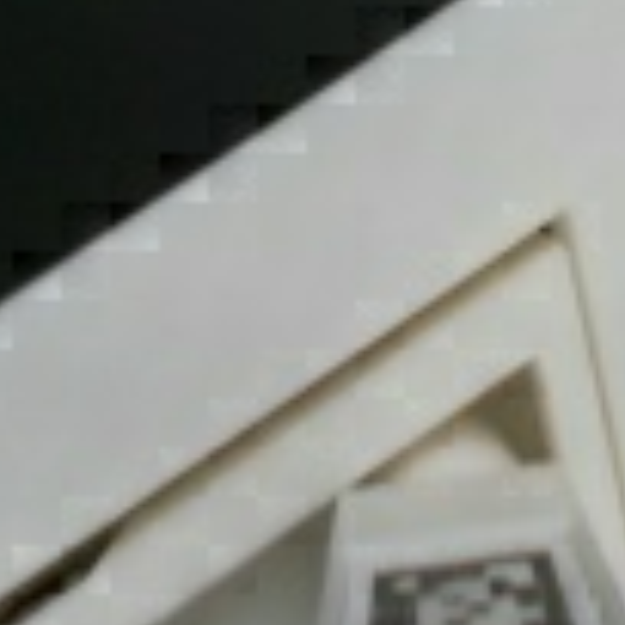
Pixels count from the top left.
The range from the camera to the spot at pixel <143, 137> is 159 mm.
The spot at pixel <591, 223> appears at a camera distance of 123 mm.
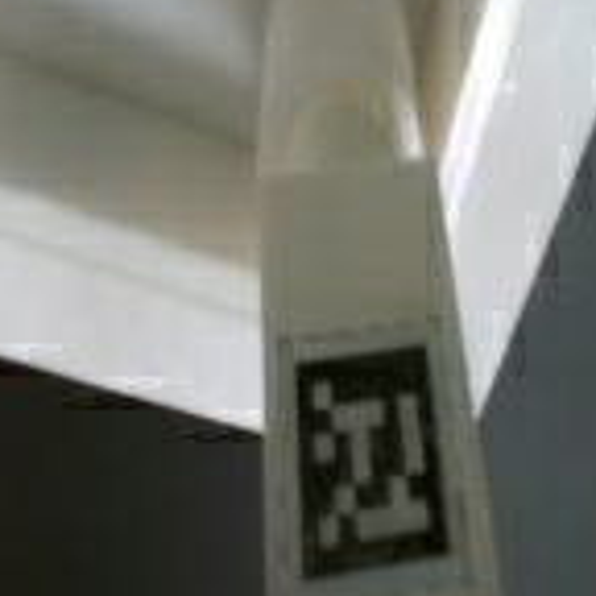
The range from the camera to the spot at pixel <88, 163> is 138 mm.
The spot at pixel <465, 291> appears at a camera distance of 137 mm.
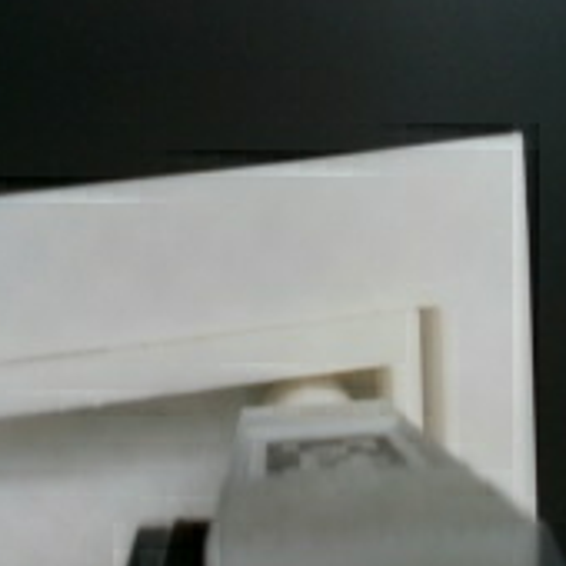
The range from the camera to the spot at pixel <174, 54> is 141 mm.
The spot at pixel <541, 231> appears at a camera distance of 143 mm.
